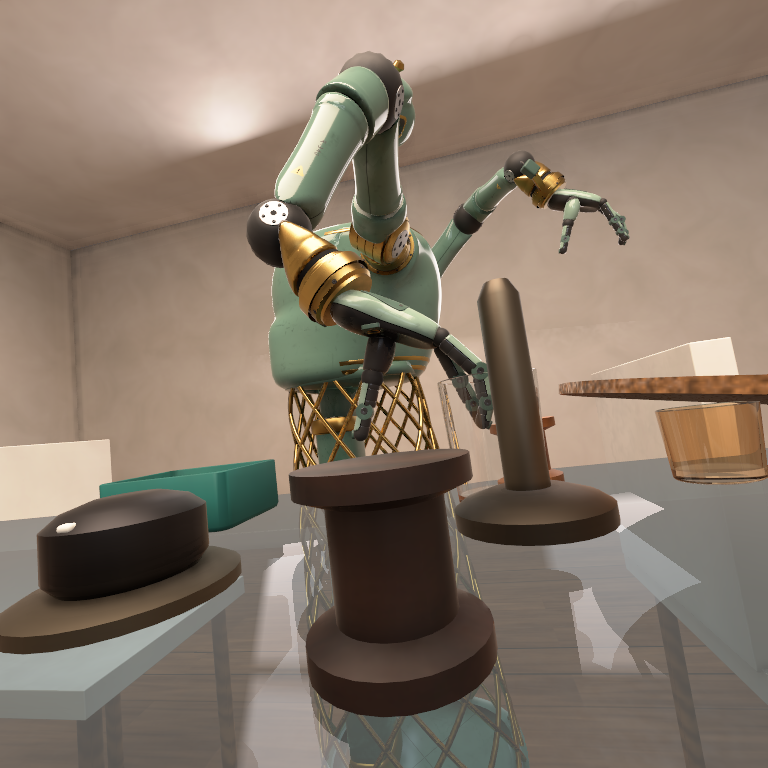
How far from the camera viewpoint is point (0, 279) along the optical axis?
306.7 cm

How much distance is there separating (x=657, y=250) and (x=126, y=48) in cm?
324.4

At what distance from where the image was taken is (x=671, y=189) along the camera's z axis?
266.8 centimetres

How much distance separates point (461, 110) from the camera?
8.453 ft

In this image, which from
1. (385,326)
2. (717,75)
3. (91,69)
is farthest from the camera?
(717,75)

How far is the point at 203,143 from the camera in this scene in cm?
258.2

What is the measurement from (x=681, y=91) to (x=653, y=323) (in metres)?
1.56

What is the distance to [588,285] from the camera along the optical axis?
2.73 metres

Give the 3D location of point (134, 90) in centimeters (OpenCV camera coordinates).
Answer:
(-134.7, -158.5, 214.6)

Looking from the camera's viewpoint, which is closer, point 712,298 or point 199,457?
point 712,298

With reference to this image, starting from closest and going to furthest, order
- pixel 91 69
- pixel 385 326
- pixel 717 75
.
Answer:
pixel 385 326 → pixel 91 69 → pixel 717 75

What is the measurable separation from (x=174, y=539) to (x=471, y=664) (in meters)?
0.14

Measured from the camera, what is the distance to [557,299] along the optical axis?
2.77 m

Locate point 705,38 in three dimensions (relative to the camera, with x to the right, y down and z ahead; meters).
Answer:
(1.835, -1.972, 2.268)

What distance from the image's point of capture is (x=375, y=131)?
398 millimetres

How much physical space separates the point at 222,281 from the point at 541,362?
260.5cm

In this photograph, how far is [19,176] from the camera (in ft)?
8.76

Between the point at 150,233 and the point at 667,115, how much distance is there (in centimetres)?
410.2

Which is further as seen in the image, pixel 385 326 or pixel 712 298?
pixel 712 298

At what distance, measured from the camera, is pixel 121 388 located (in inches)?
135.77

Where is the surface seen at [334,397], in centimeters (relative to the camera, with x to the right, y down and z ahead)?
(-9.8, 2.7, 78.7)

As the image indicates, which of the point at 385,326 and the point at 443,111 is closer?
the point at 385,326

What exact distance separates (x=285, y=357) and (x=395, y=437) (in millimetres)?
2254
